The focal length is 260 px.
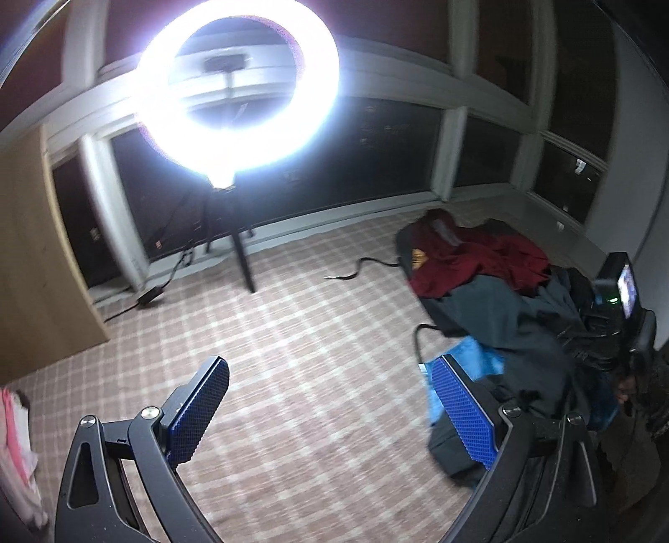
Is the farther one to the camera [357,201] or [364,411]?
[357,201]

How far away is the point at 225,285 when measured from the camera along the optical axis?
45.9cm

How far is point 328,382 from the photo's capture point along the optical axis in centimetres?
32.9

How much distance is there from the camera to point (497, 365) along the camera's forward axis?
309 mm

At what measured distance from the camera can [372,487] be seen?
0.22 metres

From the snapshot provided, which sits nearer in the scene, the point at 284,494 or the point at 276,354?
the point at 284,494

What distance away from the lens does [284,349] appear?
1.195ft

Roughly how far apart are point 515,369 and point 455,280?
19.3 cm

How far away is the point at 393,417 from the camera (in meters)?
0.29

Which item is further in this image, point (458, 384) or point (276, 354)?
point (276, 354)

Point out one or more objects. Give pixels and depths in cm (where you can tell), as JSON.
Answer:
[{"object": "tripod", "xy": [238, 251]}, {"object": "dark red garment", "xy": [476, 261], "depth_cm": 40.4}, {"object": "black cord", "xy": [358, 267]}, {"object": "bright ring light", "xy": [236, 88]}, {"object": "dark grey garment", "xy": [501, 318], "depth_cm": 33.2}, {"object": "lit screen", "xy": [623, 291]}]

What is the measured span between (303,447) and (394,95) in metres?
0.65

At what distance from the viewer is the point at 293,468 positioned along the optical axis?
237 mm

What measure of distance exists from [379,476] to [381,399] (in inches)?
4.20

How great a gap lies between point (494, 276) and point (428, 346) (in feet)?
0.54

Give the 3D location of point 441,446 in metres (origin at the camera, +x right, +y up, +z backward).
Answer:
(0.129, -0.195, -0.237)

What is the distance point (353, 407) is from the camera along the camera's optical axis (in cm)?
30.2

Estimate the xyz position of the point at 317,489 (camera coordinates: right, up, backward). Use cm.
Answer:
(-1.5, -23.6, -21.9)
